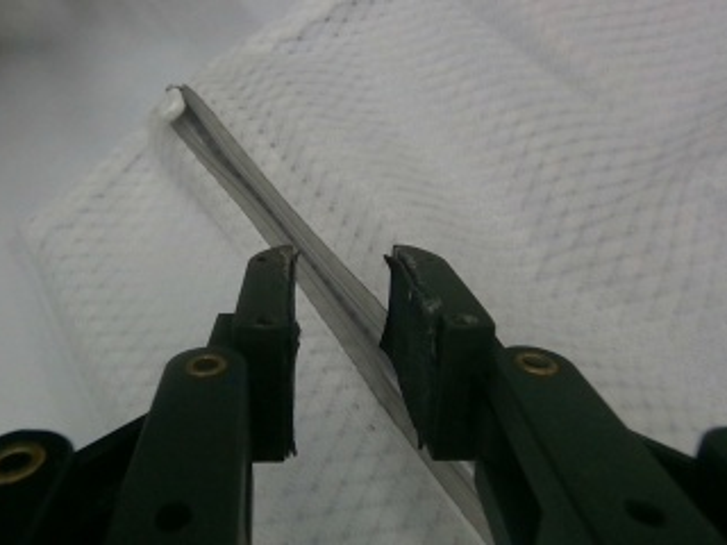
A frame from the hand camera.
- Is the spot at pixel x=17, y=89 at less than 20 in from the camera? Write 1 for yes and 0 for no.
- 1
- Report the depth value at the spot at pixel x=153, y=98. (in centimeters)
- 19.9 cm
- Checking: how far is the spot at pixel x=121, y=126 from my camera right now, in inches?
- 7.7 in
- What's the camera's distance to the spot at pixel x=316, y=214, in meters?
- 0.164 m
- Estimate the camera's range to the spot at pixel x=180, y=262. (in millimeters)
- 168 mm
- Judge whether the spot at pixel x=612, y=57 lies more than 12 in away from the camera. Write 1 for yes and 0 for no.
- 0
